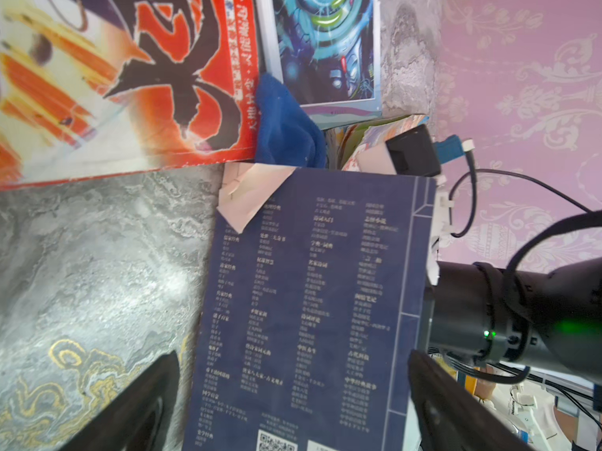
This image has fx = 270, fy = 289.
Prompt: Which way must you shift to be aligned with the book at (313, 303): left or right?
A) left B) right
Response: B

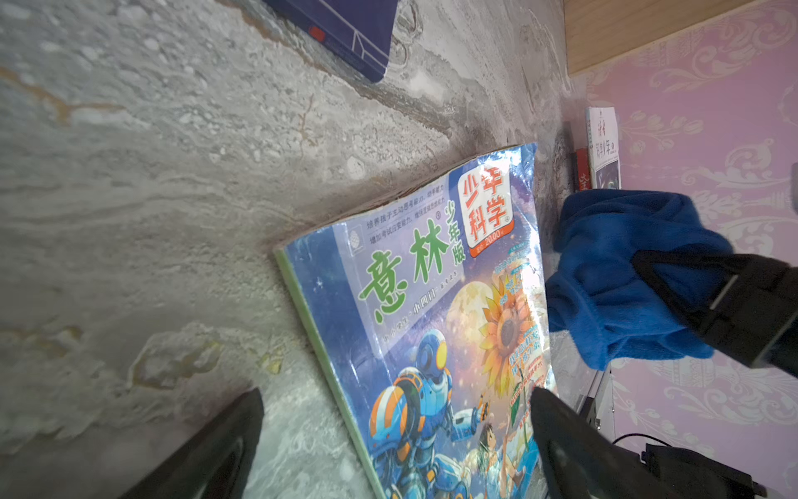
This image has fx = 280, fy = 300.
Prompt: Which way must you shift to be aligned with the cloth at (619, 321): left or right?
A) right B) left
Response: A

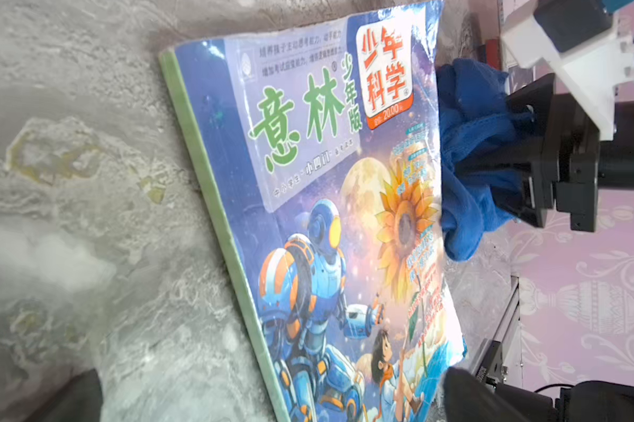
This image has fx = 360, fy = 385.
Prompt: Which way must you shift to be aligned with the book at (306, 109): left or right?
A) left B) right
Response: B

